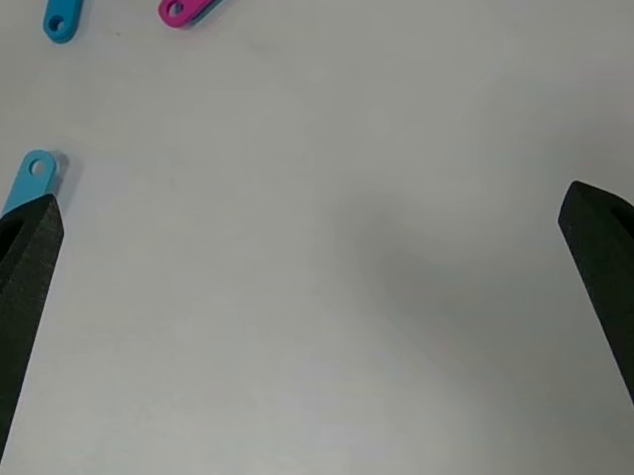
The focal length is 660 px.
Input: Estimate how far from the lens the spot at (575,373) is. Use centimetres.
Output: 29.1 centimetres
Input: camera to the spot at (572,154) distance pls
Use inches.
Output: 12.2 inches
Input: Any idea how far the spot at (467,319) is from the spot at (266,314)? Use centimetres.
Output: 9.3 centimetres
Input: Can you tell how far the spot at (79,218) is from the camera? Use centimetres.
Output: 33.9 centimetres
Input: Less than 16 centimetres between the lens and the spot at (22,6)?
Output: no
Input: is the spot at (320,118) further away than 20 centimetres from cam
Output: yes
